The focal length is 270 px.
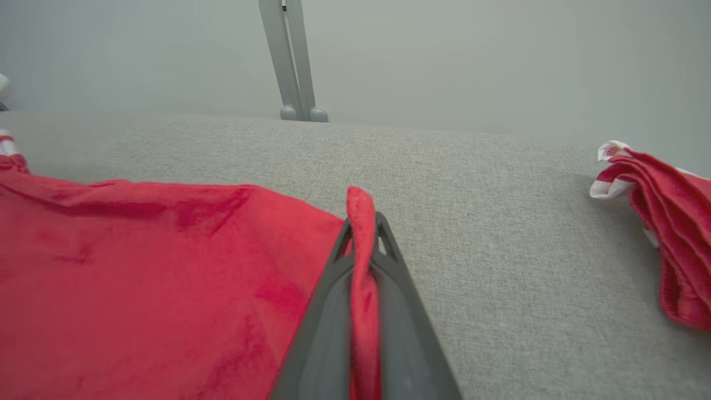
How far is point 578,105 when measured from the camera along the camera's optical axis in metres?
0.491

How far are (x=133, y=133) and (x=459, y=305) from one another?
0.360 m

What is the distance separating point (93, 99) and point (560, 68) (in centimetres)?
109.3

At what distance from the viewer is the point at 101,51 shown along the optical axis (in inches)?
23.83

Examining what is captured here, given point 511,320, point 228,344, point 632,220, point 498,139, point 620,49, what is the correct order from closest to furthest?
point 228,344 < point 511,320 < point 632,220 < point 498,139 < point 620,49

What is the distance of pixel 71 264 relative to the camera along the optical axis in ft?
0.507

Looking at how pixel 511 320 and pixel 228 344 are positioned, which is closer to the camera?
pixel 228 344

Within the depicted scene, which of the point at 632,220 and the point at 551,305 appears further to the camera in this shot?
the point at 632,220

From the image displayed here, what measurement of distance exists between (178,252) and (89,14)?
0.744 meters

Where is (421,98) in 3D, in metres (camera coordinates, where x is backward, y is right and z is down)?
(-0.543, 0.131, -0.202)

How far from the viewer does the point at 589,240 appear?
0.597 ft

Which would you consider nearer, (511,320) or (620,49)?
(511,320)

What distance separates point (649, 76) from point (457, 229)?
53.8 cm

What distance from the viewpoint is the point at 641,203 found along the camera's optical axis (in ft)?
0.556

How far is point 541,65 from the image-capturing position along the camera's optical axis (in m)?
0.460

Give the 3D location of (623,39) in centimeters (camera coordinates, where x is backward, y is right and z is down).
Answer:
(-40.8, 42.1, -25.3)

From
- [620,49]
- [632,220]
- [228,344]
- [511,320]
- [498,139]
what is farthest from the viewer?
[620,49]

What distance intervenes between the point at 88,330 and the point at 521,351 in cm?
21.9

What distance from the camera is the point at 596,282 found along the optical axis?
0.160 m

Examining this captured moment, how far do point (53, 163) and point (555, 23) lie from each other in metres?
0.674

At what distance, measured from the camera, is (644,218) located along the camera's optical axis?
166mm

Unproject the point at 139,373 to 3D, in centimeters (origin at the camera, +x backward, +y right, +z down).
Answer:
(-12.0, -9.9, 7.9)

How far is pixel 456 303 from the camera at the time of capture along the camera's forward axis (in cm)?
15.1
